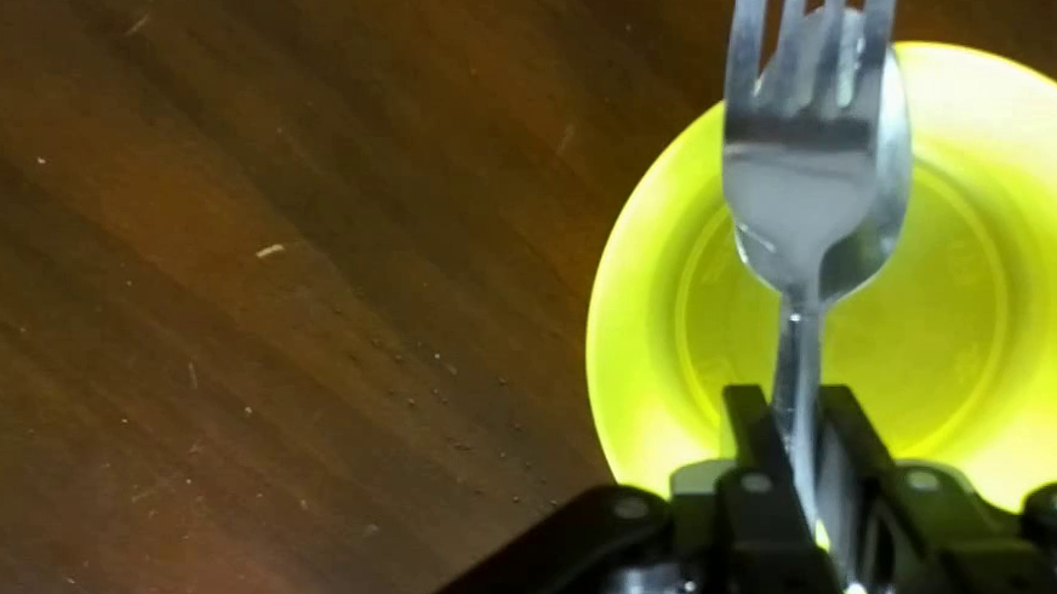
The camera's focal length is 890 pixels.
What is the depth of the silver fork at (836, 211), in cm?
17.2
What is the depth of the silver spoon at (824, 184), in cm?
17.2
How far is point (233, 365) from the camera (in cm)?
23.4
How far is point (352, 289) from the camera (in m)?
0.229
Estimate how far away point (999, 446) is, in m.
0.221
